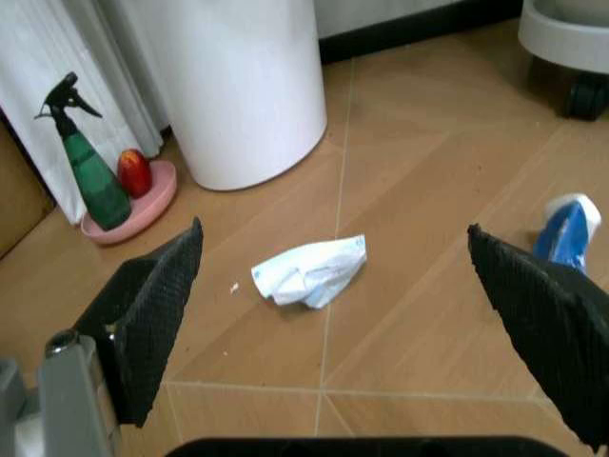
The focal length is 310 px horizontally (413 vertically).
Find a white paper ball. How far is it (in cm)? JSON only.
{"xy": [309, 271], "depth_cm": 42.4}
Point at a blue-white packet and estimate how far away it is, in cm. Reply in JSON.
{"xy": [569, 233], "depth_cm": 32.3}
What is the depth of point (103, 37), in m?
0.706
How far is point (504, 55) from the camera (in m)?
0.715
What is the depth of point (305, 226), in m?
0.530
